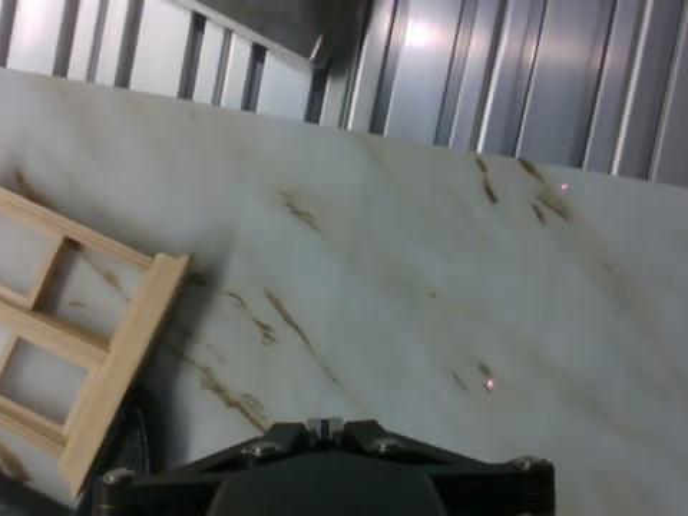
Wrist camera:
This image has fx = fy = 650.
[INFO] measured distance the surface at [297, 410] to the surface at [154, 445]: 9 centimeters
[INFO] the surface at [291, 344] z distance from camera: 40 centimeters
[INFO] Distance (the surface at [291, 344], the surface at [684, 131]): 27 centimeters
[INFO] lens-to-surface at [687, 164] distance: 39 centimeters
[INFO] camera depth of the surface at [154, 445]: 39 centimeters
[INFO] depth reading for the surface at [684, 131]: 38 centimeters
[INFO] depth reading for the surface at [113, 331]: 40 centimeters
